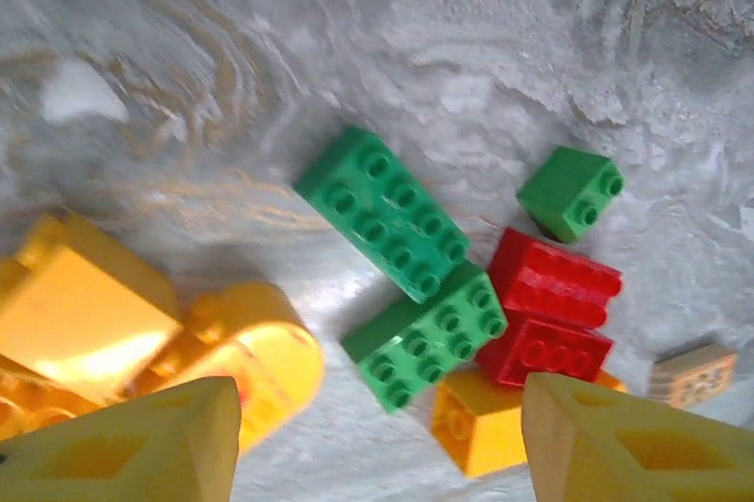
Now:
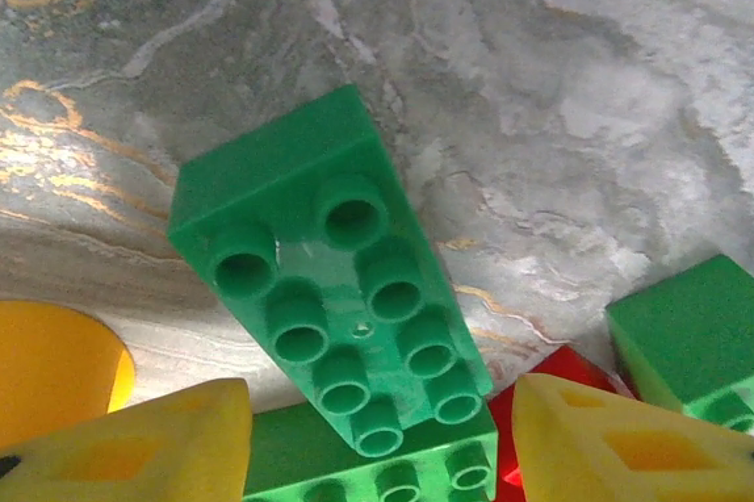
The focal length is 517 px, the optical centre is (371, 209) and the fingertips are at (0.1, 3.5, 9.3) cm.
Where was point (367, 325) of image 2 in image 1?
[401, 224]
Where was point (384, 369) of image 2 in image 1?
[417, 246]
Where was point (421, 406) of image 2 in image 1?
[441, 264]
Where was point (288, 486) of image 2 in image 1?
[392, 339]
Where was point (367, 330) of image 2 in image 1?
[402, 226]
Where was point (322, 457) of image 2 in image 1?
[404, 320]
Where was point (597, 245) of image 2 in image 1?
[492, 163]
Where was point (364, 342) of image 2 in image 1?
[403, 232]
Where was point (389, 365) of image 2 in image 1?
[418, 242]
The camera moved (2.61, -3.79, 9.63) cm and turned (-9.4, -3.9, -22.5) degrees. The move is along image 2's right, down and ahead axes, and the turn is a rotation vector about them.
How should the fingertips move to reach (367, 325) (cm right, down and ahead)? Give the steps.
Same point in image 1: (401, 224)
Lens distortion: small
Without the rotation = (401, 224) rotated by (9.4, 3.9, 22.5) degrees = (444, 158)
Disparity in y = 158 − 325 = -167 px
Pixels from centre = 158 − 209 = -51 px
Depth = (focal length × move down − pixels from centre × move ahead) ÷ disparity = (517 × (-3.79) − (-51) × 9.63) ÷ (-167) = (-1959.43 − (-491.13)) ÷ (-167) = -1468.3 ÷ (-167) = 8.8 cm
Right of the camera = (x − centre x) × depth ÷ focal length = (367 − 371) × 8.8 ÷ 517 = -0.1 cm
Down from the camera = (y − centre y) × depth ÷ focal length = (325 − 209) × 8.8 ÷ 517 = 2.0 cm
Offset = (right, down, depth) − fingertips = (-0.1, 2.0, 8.8) − (0.1, 3.5, 9.3) = (-0.2, -1.5, -0.5) cm
If I closed now, would that point be between the fingertips? maybe
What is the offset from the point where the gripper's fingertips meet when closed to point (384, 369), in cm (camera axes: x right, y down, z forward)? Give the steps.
Same point in image 1: (417, 246)
Lens distortion: small
Without the rotation = (417, 246) rotated by (9.4, 3.9, 22.5) degrees = (451, 185)
Disparity in y = 185 − 369 = -184 px
Pixels from centre = 185 − 209 = -24 px
Depth = (focal length × move down − pixels from centre × move ahead) ÷ disparity = (517 × (-3.79) − (-24) × 9.63) ÷ (-184) = (-1959.43 − (-231.12)) ÷ (-184) = -1728.31 ÷ (-184) = 9.4 cm
Right of the camera = (x − centre x) × depth ÷ focal length = (384 − 371) × 9.4 ÷ 517 = 0.2 cm
Down from the camera = (y − centre y) × depth ÷ focal length = (369 − 209) × 9.4 ÷ 517 = 2.9 cm
Offset = (right, down, depth) − fingertips = (0.2, 2.9, 9.4) − (0.1, 3.5, 9.3) = (0.1, -0.6, 0.1) cm
If I closed now, would that point be between the fingertips? yes
